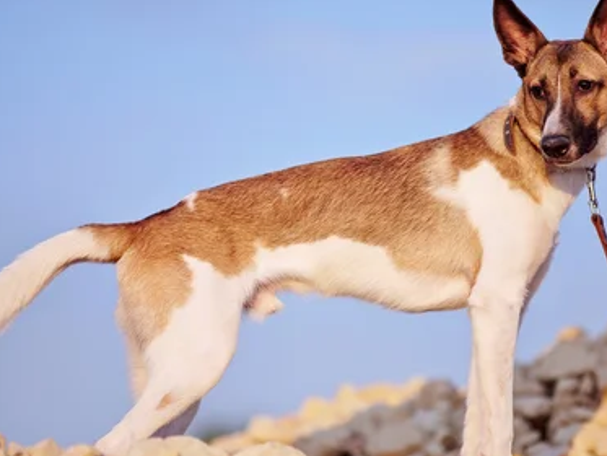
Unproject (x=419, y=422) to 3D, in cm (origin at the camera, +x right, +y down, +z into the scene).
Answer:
(99, 166, 1021)

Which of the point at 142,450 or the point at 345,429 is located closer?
the point at 142,450

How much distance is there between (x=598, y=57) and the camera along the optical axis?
598 cm

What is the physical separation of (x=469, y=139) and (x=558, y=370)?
444 cm

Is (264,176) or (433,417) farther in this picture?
(433,417)

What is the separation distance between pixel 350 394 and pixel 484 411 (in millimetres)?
5497

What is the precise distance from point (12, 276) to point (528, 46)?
112 inches

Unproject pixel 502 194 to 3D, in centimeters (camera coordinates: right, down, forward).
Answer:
(101, -17, 609)

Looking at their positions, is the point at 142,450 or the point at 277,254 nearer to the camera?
the point at 142,450

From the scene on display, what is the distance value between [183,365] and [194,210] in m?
0.83

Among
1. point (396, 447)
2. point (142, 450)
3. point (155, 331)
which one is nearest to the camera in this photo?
point (142, 450)

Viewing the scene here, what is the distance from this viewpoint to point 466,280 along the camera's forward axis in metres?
6.15

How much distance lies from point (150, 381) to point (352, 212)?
1.37 m

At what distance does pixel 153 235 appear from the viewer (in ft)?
19.9

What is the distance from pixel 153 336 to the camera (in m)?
5.86

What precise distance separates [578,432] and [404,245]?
4.00 m

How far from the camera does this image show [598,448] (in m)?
9.13

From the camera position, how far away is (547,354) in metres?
10.7

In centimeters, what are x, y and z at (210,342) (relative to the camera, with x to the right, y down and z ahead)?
(-45, 56, 583)

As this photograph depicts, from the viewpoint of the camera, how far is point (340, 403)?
11362 millimetres

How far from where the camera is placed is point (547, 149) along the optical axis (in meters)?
5.62

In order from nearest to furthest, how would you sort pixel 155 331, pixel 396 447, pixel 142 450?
pixel 142 450, pixel 155 331, pixel 396 447

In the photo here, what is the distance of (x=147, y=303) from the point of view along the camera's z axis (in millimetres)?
5905
